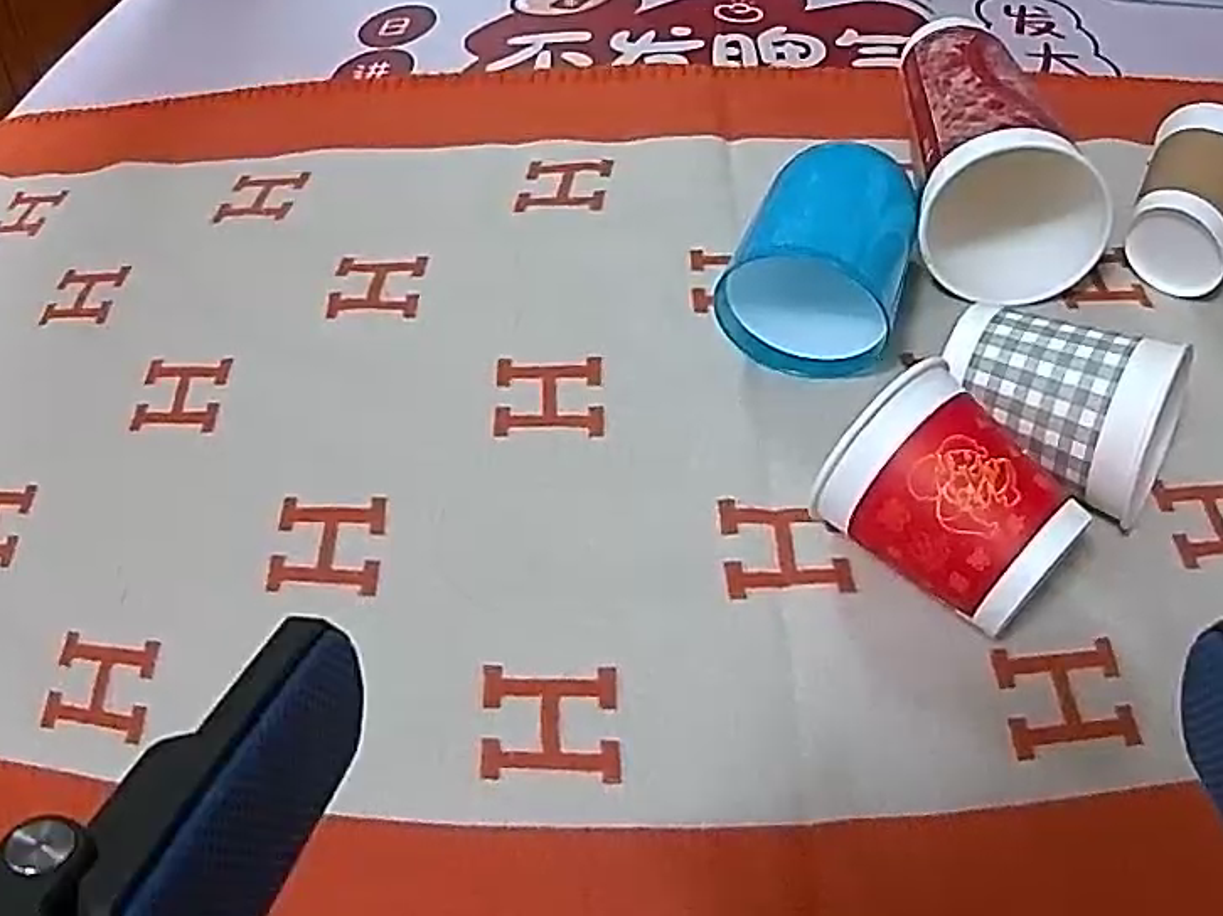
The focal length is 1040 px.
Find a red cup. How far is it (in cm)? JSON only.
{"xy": [922, 482], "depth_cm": 34.3}
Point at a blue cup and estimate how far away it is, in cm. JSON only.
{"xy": [811, 285], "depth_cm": 43.3}
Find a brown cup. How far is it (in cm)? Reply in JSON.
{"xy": [1212, 179], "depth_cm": 47.9}
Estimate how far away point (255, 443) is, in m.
0.42
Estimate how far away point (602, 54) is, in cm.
66.8
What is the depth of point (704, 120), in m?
0.61
